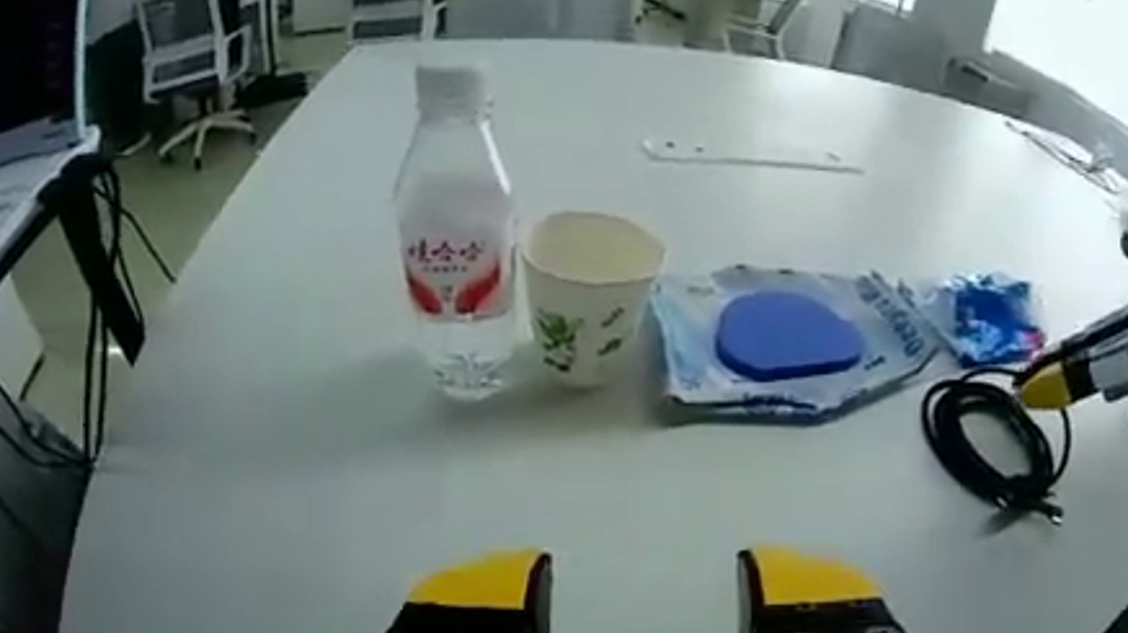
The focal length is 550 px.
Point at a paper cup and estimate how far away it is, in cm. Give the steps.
Location: (592, 262)
Edges: (550, 372), (606, 216)
Span in pixels = sqrt((606 - 550)**2 + (372 - 216)**2) = 166 px
Physical span ~ 9.1 cm
Distance from the camera = focal length * physical span / span in pixels = 550 * 9.1 / 166 = 30.2 cm
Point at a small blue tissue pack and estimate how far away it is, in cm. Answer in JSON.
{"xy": [765, 344], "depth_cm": 34.0}
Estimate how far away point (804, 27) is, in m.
3.527
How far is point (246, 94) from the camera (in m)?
2.502
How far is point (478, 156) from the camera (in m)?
0.210
